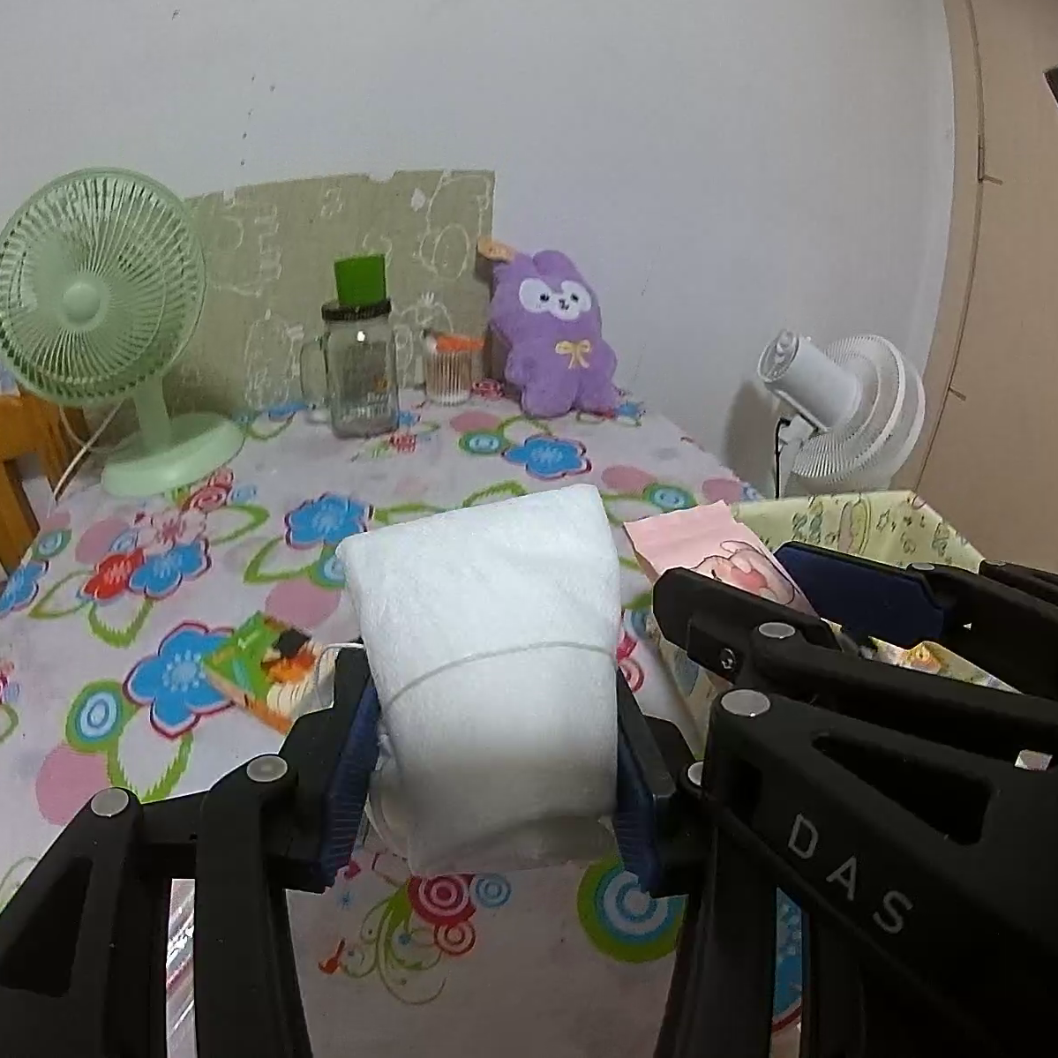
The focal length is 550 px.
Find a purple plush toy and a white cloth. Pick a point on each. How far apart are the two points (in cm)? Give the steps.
Purple plush toy: pixel (562, 363), depth ≈ 58.7 cm
White cloth: pixel (488, 610), depth ≈ 10.2 cm
Difference in the image plane ≈ 21.9 cm
Depth difference = 58.7 - 10.2 = 48.5 cm
Total distance = √(difference in the image plane² + depth difference²) = √(21.9² + 48.5²) = 53.2 cm
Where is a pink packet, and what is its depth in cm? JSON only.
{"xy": [704, 537], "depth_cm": 15.0}
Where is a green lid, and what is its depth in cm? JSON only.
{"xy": [361, 283], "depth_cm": 48.8}
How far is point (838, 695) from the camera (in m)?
0.066
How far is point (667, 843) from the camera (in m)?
0.061
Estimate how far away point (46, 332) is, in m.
0.323
